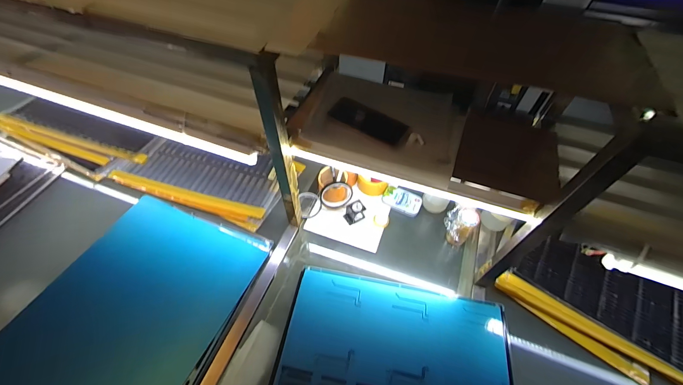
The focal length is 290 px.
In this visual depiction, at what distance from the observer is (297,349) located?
26.04 inches

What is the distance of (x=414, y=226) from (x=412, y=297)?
10.06 inches

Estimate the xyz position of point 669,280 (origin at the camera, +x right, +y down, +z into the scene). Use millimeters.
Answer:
(561, 150, 500)

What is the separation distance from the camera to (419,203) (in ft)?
2.860

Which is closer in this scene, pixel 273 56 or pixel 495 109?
pixel 273 56

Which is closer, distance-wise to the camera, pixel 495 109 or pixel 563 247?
pixel 563 247

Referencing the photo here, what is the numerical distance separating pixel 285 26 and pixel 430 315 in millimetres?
698

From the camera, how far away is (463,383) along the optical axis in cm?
63.1

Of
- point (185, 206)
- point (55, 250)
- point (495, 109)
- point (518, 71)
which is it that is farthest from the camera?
point (495, 109)

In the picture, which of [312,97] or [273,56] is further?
[312,97]

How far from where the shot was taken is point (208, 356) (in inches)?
25.67

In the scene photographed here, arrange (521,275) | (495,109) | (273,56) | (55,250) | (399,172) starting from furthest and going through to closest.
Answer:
(495,109) > (55,250) > (521,275) > (399,172) > (273,56)

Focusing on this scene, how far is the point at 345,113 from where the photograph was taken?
2.001ft

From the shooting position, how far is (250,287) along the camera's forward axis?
73.9 centimetres

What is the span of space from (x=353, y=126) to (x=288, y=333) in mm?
493

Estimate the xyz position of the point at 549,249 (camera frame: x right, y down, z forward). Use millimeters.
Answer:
(543, 148, 764)

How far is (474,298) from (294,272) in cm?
46.6

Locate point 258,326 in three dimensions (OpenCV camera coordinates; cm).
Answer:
(-19.6, 31.8, 69.4)

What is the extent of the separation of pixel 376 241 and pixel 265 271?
31.0 cm

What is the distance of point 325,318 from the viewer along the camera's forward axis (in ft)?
2.303

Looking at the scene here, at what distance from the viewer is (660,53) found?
2.964ft

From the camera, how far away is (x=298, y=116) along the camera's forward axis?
0.639 meters

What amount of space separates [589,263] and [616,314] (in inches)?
4.90
